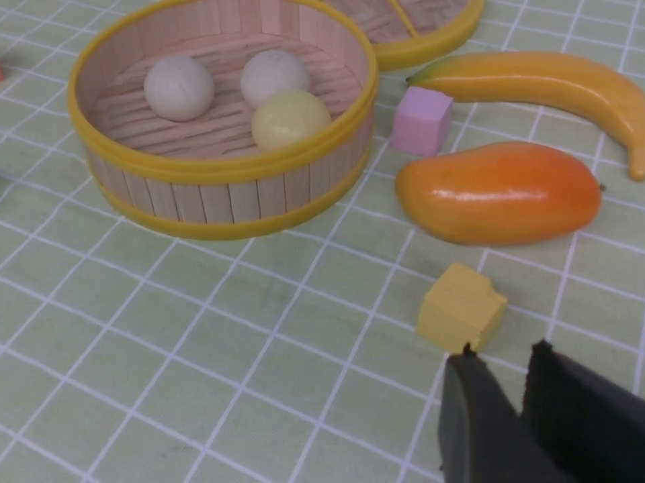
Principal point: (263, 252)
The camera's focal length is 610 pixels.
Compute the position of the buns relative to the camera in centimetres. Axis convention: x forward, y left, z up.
(45.0, 6.2, 12.3)
